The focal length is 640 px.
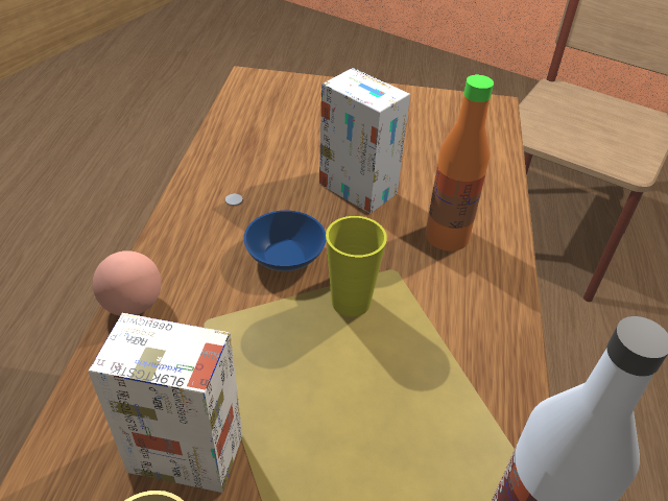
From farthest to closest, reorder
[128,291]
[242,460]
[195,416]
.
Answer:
[128,291], [242,460], [195,416]

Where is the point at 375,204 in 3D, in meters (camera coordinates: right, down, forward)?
(0.057, -0.065, 0.892)

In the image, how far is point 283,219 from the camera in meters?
0.84

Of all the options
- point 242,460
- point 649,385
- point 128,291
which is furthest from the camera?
point 649,385

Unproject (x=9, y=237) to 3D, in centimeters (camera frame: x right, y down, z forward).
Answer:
(-105.6, -4.3, 210.1)

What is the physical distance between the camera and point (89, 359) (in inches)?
27.62

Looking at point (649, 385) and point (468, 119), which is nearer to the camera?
point (468, 119)

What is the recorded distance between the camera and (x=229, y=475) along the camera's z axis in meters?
0.61

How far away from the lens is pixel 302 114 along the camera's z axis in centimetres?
107.5

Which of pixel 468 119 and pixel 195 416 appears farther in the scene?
pixel 468 119

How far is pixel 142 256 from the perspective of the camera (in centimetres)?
72.7

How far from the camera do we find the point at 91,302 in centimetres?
191.3

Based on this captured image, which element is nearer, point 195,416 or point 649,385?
point 195,416

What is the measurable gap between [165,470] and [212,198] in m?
0.42

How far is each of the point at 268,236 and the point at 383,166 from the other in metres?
0.18

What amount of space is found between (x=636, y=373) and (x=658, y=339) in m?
0.02

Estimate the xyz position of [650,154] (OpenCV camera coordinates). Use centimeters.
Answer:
(87.5, -26.4, 176.5)

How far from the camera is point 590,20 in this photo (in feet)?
6.18

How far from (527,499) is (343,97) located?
529 mm

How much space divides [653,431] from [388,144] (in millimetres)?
1274

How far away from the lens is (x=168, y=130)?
8.457 feet

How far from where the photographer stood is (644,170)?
67.32 inches

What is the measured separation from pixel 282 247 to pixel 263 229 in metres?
0.04
